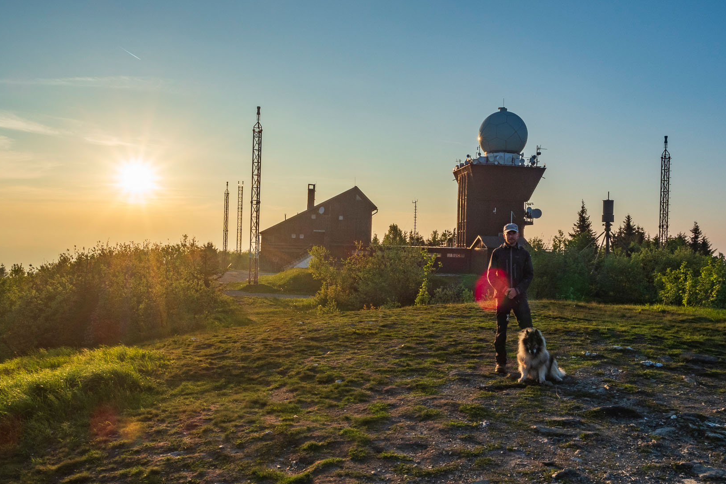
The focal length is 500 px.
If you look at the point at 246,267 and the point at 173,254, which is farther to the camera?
the point at 246,267

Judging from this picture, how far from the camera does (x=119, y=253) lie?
18.6 meters

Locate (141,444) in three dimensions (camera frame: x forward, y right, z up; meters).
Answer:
(6.08, -2.67, -2.44)

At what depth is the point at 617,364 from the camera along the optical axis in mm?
8714

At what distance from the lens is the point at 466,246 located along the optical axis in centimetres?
4542

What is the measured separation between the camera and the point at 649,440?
17.4 feet

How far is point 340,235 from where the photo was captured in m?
53.8

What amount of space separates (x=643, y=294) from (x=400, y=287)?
12265 millimetres

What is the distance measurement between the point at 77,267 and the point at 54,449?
41.1ft

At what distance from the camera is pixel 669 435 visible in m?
5.43

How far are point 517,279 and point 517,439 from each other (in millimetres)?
3359

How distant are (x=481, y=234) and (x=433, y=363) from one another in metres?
36.9

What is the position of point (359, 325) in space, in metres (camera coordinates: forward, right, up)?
(13.79, -0.09, -2.30)

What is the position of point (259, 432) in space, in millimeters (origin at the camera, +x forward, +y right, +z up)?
(6133, -1254, -2325)

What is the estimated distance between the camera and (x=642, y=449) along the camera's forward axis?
16.6 feet

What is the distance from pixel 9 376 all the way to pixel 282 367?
496 cm

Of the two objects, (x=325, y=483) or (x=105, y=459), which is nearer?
(x=325, y=483)

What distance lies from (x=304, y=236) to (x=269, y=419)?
47384mm

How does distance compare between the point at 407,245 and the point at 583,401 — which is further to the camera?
the point at 407,245

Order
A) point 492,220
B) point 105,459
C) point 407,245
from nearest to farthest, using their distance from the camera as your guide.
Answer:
point 105,459 → point 407,245 → point 492,220

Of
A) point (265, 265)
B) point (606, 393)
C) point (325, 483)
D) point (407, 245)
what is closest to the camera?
point (325, 483)

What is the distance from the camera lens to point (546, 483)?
4.41 m

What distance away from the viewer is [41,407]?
7332 millimetres
